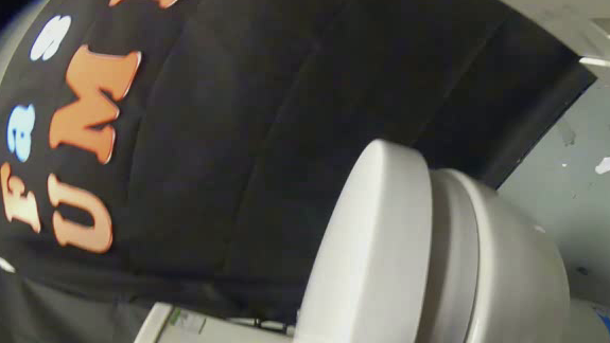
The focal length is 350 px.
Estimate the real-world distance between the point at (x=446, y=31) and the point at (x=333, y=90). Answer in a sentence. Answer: The point at (x=446, y=31) and the point at (x=333, y=90) are 363 millimetres apart.
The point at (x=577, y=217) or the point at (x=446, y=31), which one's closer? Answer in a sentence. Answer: Weighing the point at (x=446, y=31) against the point at (x=577, y=217) for camera distance, the nearer is the point at (x=577, y=217).
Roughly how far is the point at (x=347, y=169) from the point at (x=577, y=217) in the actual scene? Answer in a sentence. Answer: A straight line from the point at (x=347, y=169) to the point at (x=577, y=217) would be 697 millimetres long.
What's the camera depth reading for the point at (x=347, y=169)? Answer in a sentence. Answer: The point at (x=347, y=169) is at a depth of 1089 millimetres.
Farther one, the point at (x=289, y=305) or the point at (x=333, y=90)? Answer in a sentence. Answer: Given the point at (x=289, y=305) and the point at (x=333, y=90), the farther one from the lens is the point at (x=289, y=305).
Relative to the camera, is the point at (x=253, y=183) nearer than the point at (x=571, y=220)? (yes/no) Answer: No.
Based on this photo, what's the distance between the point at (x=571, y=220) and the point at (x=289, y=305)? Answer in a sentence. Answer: Going straight from the point at (x=571, y=220) to the point at (x=289, y=305) covers 1187 millimetres.
